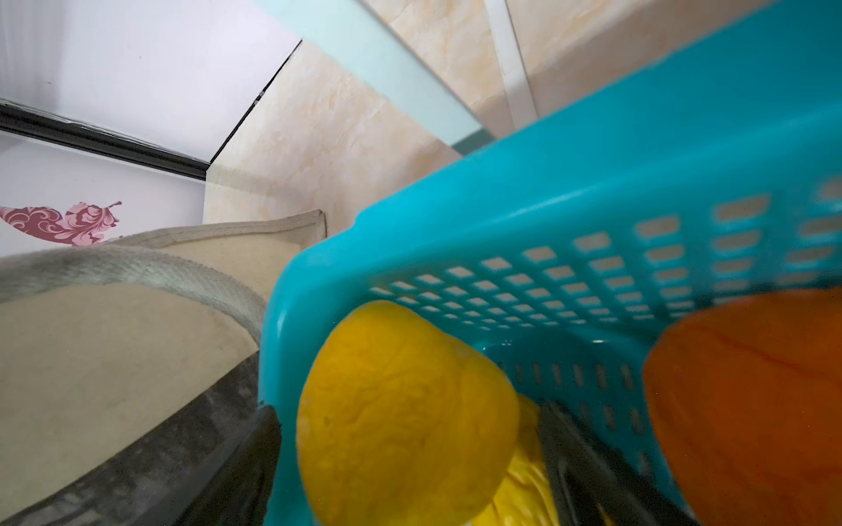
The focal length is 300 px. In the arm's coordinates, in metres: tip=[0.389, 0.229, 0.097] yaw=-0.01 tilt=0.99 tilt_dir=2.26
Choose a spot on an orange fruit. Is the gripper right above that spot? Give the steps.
Orange fruit: pixel (752, 410)
Going straight down, the gripper lands at: (405, 418)
Error right in the picture ≈ 0.077 m
Error up in the picture ≈ 0.011 m
Picture right, in the arm's axes = (cos(yaw), sin(yaw)) = (cos(-0.01), sin(-0.01)) = (1.000, -0.010)
Picture up, in the arm's axes = (-sin(yaw), cos(yaw)) = (0.010, 1.000)
Move = error right × picture right + error up × picture up = 0.077 × (1.000, -0.010) + 0.011 × (0.010, 1.000) = (0.077, 0.010) m
Goal = tip + move = (0.389, 0.229) + (0.077, 0.010) = (0.466, 0.239) m
Length of the move = √(0.077² + 0.010²) = 0.078 m
Lined up (within 0.02 m)? 0.078 ≥ 0.02, so no
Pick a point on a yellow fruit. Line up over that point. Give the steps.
Yellow fruit: pixel (405, 410)
Going straight down, the gripper lands at: (405, 418)
Error right in the picture ≈ 0.015 m
Error up in the picture ≈ 0.007 m
Picture right, in the arm's axes = (cos(yaw), sin(yaw)) = (cos(-0.01), sin(-0.01)) = (1.000, -0.010)
Picture up, in the arm's axes = (-sin(yaw), cos(yaw)) = (0.010, 1.000)
Move = error right × picture right + error up × picture up = 0.015 × (1.000, -0.010) + 0.007 × (0.010, 1.000) = (0.015, 0.007) m
Goal = tip + move = (0.389, 0.229) + (0.015, 0.007) = (0.404, 0.236) m
Length of the move = √(0.015² + 0.007²) = 0.017 m
Already lined up (within 0.02 m)? 0.017 < 0.02, so yes
